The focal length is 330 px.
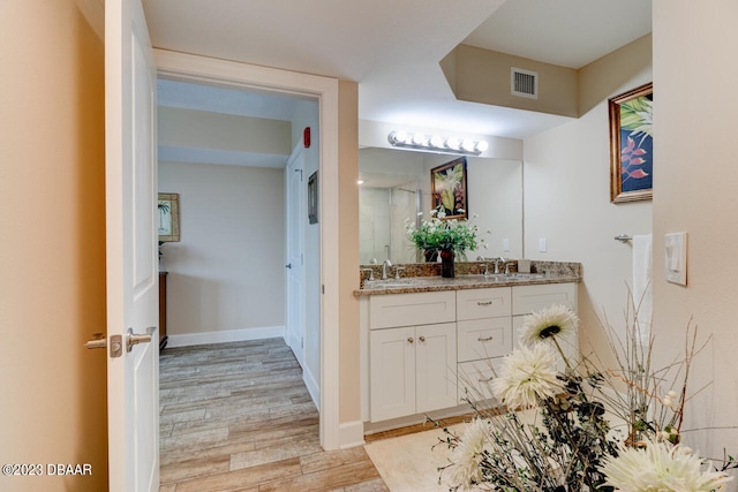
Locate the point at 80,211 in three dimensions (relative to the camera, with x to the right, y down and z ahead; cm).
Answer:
(-89, -11, 101)

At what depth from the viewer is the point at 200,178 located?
3.77 m

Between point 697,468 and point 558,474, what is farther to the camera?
point 558,474

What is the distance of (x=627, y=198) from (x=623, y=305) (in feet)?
2.46

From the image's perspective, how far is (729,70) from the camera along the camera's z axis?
2.07 feet

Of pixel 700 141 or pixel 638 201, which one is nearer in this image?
pixel 700 141

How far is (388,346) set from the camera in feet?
6.51

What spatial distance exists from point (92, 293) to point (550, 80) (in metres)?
3.08

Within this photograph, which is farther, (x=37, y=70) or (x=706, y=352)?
(x=37, y=70)

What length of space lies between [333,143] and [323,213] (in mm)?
404

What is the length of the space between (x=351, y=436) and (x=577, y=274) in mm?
2076

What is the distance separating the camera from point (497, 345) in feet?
7.41

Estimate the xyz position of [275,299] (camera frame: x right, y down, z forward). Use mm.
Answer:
(-1168, 659, 4074)

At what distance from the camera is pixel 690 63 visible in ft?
2.36

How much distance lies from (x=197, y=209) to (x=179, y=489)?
2919 mm

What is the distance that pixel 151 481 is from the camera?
1.31 metres

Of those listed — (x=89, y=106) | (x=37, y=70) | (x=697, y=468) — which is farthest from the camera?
(x=89, y=106)

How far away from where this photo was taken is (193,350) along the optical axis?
3.55m

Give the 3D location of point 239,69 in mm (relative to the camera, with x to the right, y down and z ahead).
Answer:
(-674, -917, 1704)

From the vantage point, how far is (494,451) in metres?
0.56

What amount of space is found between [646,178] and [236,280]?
3936 millimetres

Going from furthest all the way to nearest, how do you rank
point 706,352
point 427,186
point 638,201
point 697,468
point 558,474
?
1. point 427,186
2. point 638,201
3. point 706,352
4. point 558,474
5. point 697,468

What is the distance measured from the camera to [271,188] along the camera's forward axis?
13.3ft
